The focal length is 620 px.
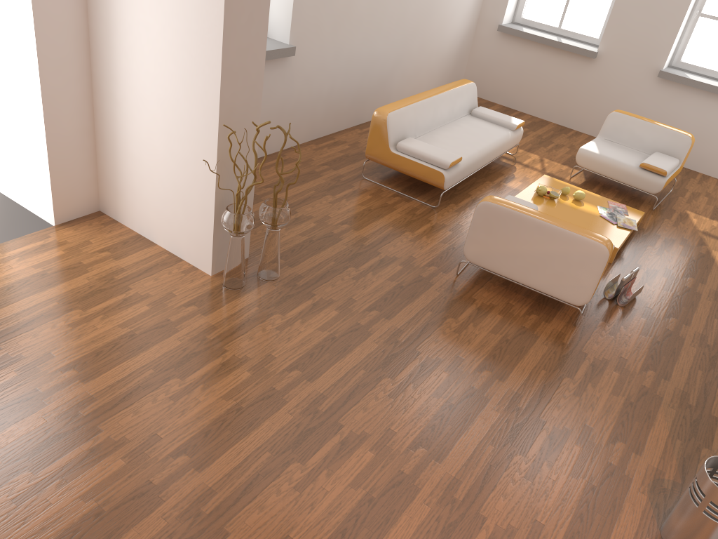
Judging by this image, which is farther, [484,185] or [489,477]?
[484,185]

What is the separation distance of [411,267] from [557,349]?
1178mm

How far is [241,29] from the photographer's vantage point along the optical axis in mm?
3328

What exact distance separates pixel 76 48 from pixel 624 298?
4.12 m

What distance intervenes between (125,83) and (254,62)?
889 mm

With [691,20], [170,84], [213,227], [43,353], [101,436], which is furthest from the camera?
[691,20]

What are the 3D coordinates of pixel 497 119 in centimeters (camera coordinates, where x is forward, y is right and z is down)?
(661, 147, -159)

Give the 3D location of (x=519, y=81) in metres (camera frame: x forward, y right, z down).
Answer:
(8.40, 2.18, -2.54)

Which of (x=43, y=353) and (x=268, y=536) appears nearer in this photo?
(x=268, y=536)

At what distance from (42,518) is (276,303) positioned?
179cm

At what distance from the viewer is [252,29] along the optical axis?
11.1ft

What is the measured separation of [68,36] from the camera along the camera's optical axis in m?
3.73

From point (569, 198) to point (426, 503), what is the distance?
3.80 m

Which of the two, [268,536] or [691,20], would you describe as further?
[691,20]

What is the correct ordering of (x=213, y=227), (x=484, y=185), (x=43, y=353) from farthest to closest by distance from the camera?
(x=484, y=185) > (x=213, y=227) > (x=43, y=353)

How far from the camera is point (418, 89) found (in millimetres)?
7839

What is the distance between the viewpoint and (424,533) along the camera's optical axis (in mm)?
2676

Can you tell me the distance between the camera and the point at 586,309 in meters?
4.45

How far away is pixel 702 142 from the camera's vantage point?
24.4 feet

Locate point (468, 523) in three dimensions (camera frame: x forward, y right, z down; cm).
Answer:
(275, 48, 113)

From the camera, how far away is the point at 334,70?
615 centimetres

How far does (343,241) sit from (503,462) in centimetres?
216

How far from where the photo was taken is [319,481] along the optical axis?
9.23 ft
